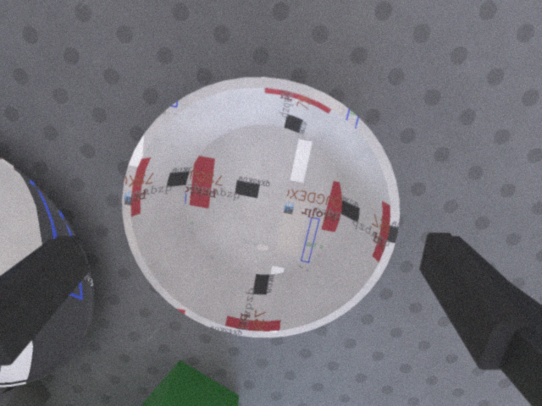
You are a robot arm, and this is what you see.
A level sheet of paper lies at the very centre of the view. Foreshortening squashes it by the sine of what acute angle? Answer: 72 degrees
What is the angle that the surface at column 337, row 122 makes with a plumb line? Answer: 24 degrees
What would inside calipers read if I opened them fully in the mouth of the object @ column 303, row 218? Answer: 10 centimeters
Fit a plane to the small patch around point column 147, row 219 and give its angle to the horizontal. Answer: 63 degrees
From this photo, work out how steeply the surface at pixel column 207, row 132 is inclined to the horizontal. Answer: 55 degrees
